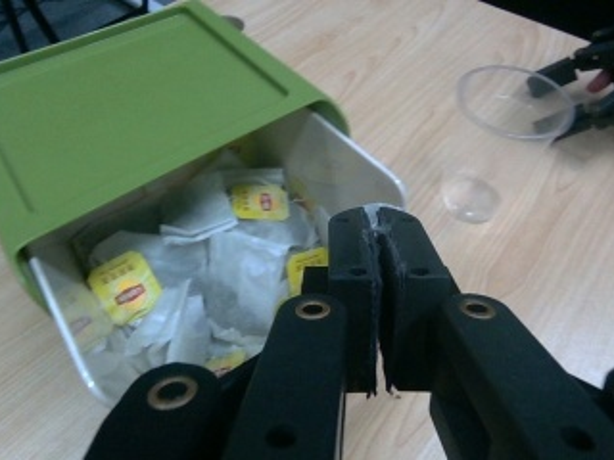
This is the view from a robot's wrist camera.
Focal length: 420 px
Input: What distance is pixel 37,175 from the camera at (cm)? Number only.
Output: 17.1
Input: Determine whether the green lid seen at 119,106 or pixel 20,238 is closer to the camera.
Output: pixel 20,238
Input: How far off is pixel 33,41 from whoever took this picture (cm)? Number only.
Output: 141.0
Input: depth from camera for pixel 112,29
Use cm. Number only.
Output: 23.2
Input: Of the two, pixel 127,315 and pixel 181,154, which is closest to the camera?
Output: pixel 181,154
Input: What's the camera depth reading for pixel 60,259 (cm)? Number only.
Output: 19.2
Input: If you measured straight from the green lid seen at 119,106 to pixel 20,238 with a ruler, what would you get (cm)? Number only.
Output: 7.7
